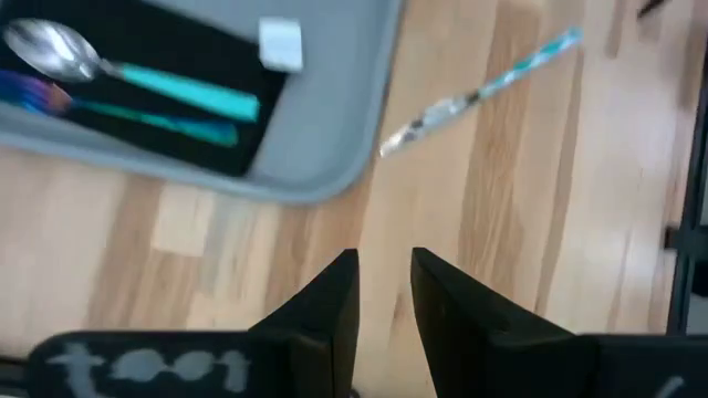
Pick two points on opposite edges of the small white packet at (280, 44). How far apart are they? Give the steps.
Physical size ≈ 3.6 cm
Edge pixels: (259, 44), (301, 44)
Size in the image = 301 − 259 = 42 px
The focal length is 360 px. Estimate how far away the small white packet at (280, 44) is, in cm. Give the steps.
Depth = focal length × physical size / size in the image = 360 × 3.6 / 42 = 30.9 cm
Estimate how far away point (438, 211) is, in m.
0.331
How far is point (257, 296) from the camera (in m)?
0.307
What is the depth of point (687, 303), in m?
0.357
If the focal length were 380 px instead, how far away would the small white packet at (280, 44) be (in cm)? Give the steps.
Depth = focal length × physical size / size in the image = 380 × 3.6 / 42 = 32.6 cm
